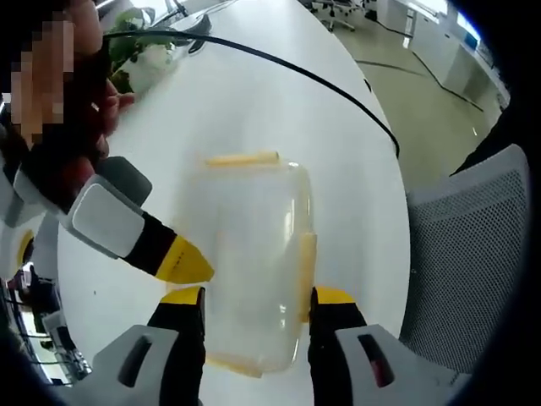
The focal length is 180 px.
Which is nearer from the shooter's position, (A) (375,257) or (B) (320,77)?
(A) (375,257)

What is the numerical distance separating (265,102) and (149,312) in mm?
376

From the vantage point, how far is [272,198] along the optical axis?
0.202 meters

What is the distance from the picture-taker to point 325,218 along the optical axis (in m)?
0.185

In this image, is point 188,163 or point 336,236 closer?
point 336,236

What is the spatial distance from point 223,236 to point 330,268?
12.6 cm

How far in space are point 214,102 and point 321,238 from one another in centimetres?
27.0

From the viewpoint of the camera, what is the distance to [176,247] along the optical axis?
70 millimetres

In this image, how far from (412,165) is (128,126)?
1.458 m

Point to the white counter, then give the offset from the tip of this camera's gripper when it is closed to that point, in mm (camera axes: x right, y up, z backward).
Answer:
(279,101), offset (24, 203, -110)

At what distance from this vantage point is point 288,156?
21.0 cm

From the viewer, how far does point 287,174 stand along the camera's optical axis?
0.674 ft

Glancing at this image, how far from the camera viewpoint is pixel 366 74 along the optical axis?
109.5 cm

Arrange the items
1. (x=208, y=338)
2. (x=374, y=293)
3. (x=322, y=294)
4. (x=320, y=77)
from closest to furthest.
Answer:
(x=322, y=294) → (x=374, y=293) → (x=208, y=338) → (x=320, y=77)

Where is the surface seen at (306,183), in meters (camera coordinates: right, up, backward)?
(0.047, 0.025, -0.198)

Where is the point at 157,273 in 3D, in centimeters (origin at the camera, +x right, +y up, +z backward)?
(-4.6, -3.0, -6.4)

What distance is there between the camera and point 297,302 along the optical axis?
163mm

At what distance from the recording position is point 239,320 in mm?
175
